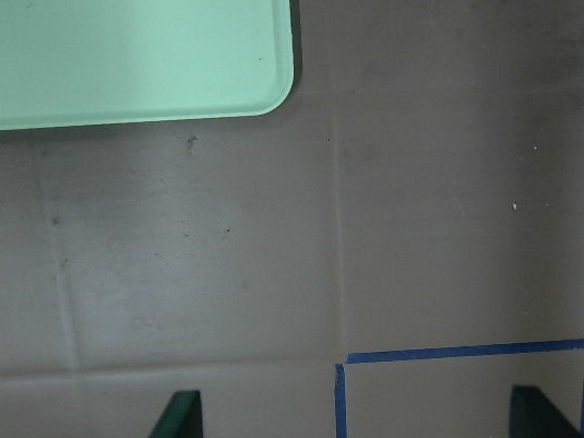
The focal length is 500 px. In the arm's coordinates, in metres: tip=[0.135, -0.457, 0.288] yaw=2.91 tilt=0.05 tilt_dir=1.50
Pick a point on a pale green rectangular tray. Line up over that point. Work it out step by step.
Pale green rectangular tray: at (79, 39)
Spot straight below the gripper: (327, 235)
Error right in the image ≈ -0.200 m
Error up in the image ≈ 0.168 m
Image right, in the arm's axes = (cos(yaw), sin(yaw)) = (cos(2.91), sin(2.91)) = (-0.973, 0.230)
Image up, in the arm's axes = (-sin(yaw), cos(yaw)) = (-0.230, -0.973)
Move = error right · image right + error up · image up = -0.200 · (-0.973, 0.230) + 0.168 · (-0.230, -0.973) = (0.156, -0.209) m
Goal = tip + move = (0.135, -0.457) + (0.156, -0.209) = (0.291, -0.666) m
Distance to move = √(0.156² + (-0.209)²) = 0.261 m
Lined up already (within 0.02 m)? 0.261 ≥ 0.02, so no
